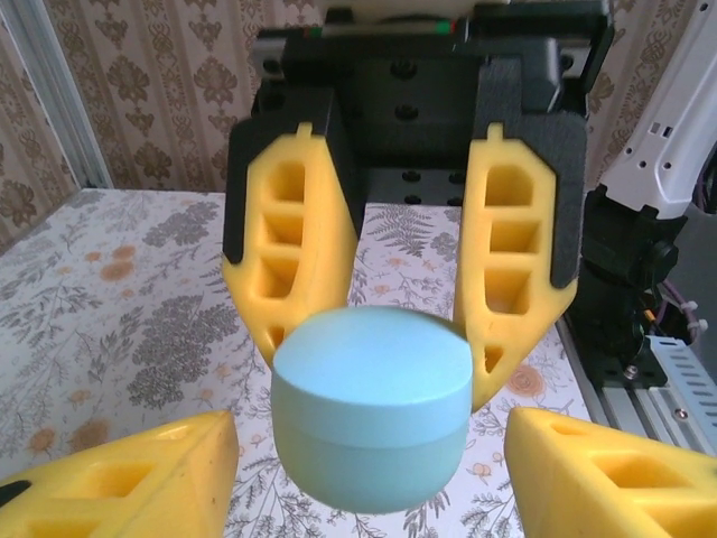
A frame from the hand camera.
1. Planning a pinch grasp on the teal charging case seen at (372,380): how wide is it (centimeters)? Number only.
3.6
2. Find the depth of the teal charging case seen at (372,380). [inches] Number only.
2.9
